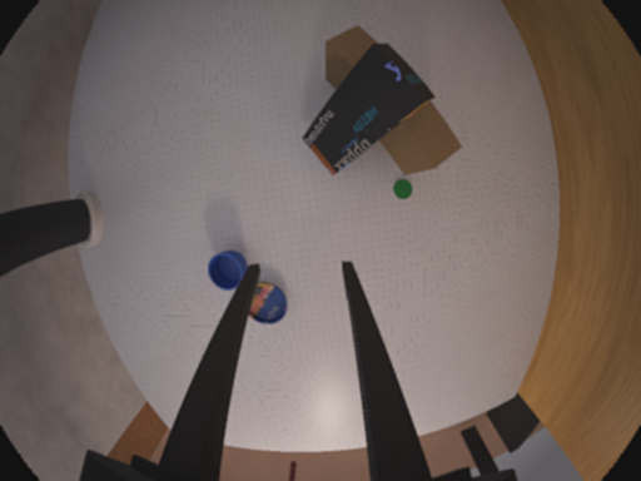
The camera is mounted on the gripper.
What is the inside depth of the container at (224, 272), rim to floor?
About 21 mm.
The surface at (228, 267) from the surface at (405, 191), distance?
About 208 mm.
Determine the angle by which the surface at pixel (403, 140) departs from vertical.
About 0°.
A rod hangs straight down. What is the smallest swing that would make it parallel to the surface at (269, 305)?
About 90°.
